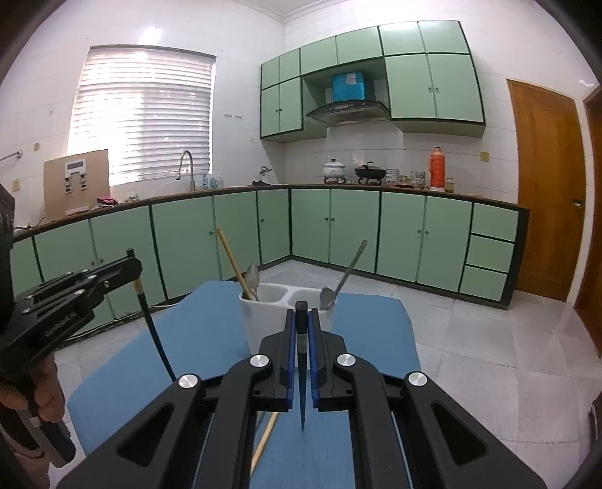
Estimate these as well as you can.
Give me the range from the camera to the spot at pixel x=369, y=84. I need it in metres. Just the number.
1.79
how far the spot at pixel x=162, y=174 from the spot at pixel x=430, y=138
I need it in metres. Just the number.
2.48
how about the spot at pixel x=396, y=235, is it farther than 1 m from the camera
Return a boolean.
true
